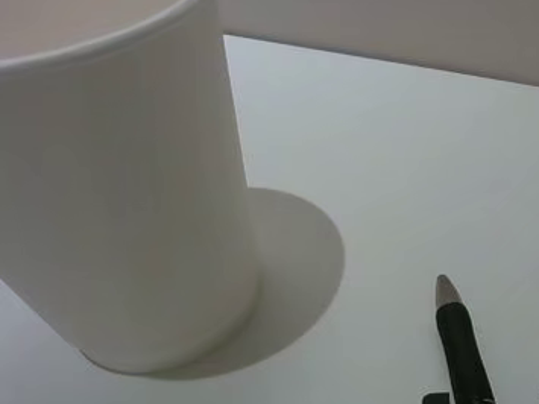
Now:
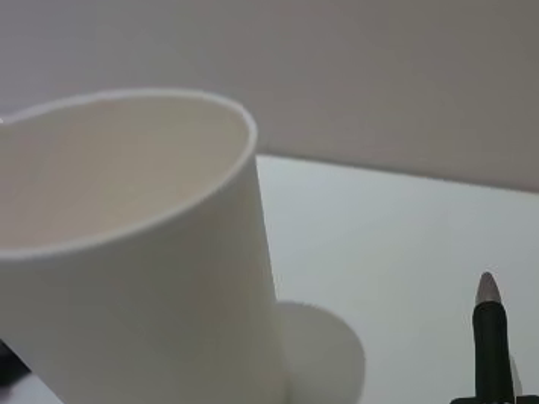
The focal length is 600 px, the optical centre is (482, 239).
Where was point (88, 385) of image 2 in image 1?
[25, 253]
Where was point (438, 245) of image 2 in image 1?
[422, 136]
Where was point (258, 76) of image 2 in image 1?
out of view
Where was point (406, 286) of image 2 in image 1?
[387, 177]
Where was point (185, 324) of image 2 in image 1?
[137, 184]
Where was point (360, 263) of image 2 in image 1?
[338, 153]
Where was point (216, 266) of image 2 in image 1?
[171, 117]
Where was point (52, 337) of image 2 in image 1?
out of view
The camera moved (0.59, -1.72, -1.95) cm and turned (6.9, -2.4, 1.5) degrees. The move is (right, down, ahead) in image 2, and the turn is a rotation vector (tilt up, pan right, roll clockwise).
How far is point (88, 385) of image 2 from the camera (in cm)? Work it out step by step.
In image 1: (25, 253)
Lens distortion: too large to triangulate
Estimated depth: about 16.8 cm
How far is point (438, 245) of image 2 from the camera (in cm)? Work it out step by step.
In image 1: (422, 136)
Lens distortion: small
With the camera's turn undone = (422, 136) rotated by (-6.9, 2.4, -1.5) degrees = (446, 211)
Shift in y = 211 - 245 = -34 px
Pixels from centre = 211 - 239 = -28 px
Depth = (focal length * move down - pixels from centre * move ahead) / shift = (600 * (-1.72) - (-28) * (-1.95)) / (-34) = (-1032 - 54.6) / (-34) = -1086.6 / (-34) = 32.0 cm
